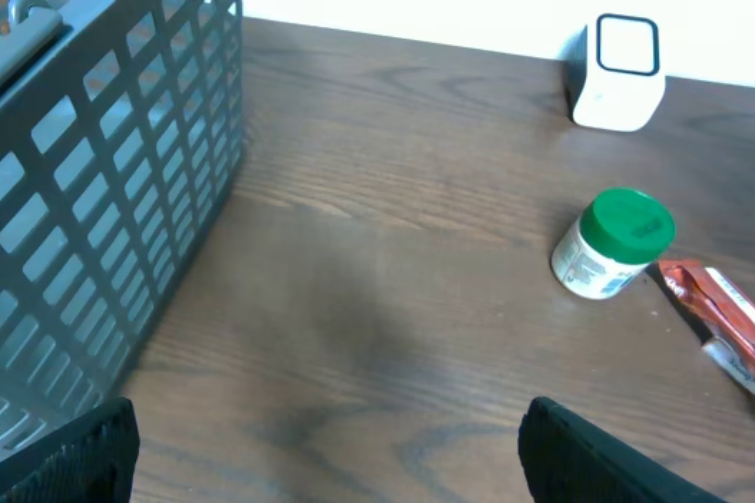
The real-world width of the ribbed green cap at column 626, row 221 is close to 6.4 centimetres.
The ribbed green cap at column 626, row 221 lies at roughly 37.2 centimetres from the camera.
